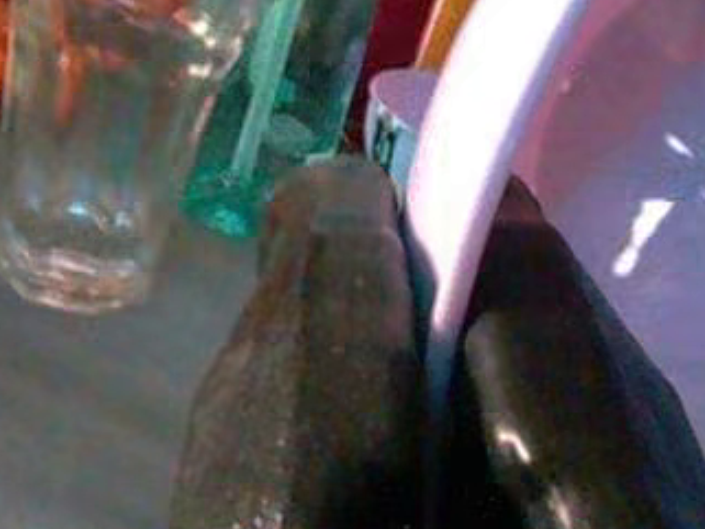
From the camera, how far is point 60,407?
0.25 m

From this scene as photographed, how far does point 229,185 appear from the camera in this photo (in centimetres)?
35.2

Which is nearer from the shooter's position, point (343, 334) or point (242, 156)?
point (343, 334)

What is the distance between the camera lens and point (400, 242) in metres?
0.07

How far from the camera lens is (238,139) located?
0.34m

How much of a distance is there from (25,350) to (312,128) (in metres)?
0.15

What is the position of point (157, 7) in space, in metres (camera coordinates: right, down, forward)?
(-0.056, -0.074, 0.246)

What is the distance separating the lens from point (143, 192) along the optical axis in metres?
0.28

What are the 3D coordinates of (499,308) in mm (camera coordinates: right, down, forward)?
(11, 3, 67)

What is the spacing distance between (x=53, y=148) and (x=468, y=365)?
232 mm

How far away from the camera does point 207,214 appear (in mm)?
357

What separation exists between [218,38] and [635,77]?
15.8cm

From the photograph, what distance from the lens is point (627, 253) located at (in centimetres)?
13.9

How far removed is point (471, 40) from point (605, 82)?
51mm

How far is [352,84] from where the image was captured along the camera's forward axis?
0.37m

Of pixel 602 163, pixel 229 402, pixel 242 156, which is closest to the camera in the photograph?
pixel 229 402

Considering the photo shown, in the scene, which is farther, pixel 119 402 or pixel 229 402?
pixel 119 402

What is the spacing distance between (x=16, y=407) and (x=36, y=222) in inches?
2.60

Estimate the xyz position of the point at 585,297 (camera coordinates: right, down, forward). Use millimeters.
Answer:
(17, 2, 67)

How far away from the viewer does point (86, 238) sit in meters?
0.28

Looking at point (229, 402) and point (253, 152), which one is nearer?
point (229, 402)

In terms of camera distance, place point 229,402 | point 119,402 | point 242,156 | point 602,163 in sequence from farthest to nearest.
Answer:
1. point 242,156
2. point 119,402
3. point 602,163
4. point 229,402

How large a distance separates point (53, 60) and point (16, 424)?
104 millimetres
